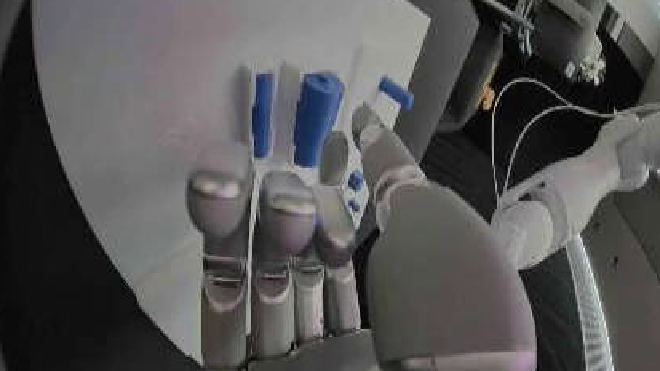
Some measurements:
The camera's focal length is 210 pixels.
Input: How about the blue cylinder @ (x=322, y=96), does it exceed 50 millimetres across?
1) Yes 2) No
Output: 2
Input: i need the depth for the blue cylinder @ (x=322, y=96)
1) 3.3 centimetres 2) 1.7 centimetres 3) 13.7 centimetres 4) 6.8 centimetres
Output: 3
